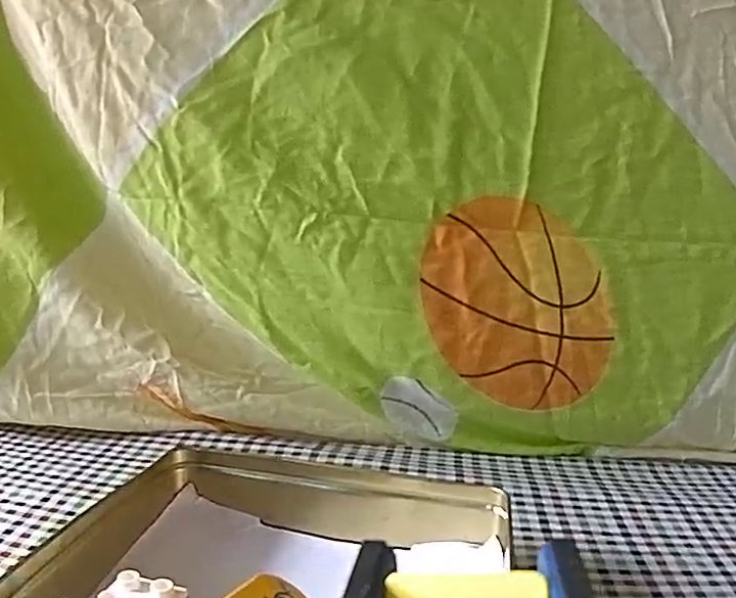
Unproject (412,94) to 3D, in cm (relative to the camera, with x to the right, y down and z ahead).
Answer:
(2.8, -14.8, 43.5)

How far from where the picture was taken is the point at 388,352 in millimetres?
468

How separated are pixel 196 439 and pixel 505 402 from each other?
0.252 m

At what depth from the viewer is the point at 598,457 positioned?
492mm

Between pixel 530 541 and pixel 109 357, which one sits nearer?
pixel 530 541

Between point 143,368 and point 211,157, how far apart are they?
0.574 feet

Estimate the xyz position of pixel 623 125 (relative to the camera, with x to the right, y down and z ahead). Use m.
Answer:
(0.188, -0.139, 0.438)

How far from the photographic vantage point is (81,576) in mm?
252

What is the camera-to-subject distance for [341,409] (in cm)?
49.6

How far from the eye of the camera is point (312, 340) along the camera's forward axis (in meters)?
0.476

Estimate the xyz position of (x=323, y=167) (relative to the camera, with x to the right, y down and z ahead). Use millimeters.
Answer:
(-33, -95, 445)

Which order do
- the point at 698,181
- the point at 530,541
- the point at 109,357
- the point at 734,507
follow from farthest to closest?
the point at 109,357
the point at 698,181
the point at 734,507
the point at 530,541

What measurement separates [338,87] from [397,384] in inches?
9.00

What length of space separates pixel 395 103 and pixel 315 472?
0.259 metres

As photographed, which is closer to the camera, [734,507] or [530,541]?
[530,541]

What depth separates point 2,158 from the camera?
448mm

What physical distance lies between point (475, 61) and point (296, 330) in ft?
0.789

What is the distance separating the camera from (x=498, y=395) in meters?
0.469

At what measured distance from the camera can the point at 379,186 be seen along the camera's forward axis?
0.445 m

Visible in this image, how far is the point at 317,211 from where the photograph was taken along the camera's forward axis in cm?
44.9

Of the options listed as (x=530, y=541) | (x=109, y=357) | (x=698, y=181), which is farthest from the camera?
(x=109, y=357)

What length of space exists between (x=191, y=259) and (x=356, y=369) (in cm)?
15.4

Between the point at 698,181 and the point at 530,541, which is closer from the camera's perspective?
the point at 530,541
